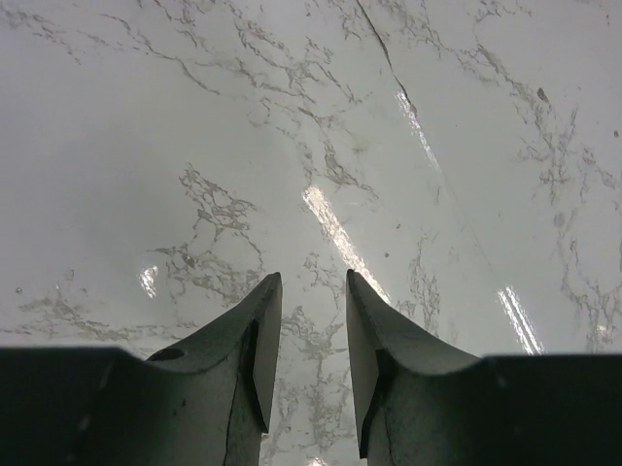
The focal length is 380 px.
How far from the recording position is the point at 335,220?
0.260 metres

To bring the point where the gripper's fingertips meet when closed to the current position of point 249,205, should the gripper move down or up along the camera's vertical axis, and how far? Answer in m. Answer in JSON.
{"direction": "up", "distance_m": 0.037}

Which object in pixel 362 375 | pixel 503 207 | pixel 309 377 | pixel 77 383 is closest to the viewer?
pixel 77 383

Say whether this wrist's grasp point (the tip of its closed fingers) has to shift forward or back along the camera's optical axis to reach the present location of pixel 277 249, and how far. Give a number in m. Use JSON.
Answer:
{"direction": "forward", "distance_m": 0.100}

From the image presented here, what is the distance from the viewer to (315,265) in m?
0.260

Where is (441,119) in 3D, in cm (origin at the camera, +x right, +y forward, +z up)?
(9.1, 27.7, 8.4)

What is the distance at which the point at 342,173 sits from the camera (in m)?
0.257

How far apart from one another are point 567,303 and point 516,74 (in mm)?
209

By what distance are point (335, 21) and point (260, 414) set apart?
235mm

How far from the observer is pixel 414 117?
0.270m

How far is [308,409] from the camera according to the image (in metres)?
0.273

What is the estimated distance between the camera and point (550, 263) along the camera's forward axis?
0.332 meters

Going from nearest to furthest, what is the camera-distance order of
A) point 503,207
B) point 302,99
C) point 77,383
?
point 77,383
point 302,99
point 503,207

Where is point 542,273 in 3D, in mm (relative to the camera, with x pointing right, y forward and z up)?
(198, 330, -34)

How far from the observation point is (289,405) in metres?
0.267

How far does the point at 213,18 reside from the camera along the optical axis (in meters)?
0.219

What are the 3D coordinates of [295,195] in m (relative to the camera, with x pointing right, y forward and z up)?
(-0.013, 0.249, 0.025)

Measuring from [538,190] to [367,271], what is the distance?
0.168m

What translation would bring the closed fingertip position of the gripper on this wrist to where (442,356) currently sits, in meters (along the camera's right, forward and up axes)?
(0.026, -0.077, -0.005)

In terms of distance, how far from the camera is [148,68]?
8.32 inches

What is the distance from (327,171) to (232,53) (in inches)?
3.59

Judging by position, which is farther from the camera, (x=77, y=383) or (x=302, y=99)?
(x=302, y=99)

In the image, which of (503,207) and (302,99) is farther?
(503,207)

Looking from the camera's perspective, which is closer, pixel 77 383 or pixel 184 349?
pixel 77 383

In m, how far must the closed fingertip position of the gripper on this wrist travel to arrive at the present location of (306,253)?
0.107

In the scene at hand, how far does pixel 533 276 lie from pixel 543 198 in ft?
0.221

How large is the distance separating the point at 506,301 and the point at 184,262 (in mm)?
261
